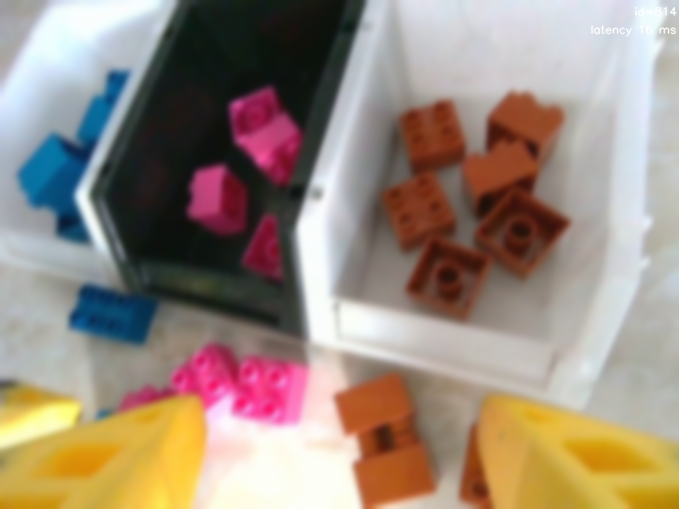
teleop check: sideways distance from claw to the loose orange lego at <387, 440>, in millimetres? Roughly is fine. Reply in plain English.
21 mm to the right.
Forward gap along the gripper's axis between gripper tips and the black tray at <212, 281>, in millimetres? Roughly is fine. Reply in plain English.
Approx. 121 mm.
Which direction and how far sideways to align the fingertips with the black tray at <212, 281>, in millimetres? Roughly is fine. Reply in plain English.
Should be 66 mm to the left.
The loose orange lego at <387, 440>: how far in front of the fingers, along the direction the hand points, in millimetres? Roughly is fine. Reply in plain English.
It's 64 mm.
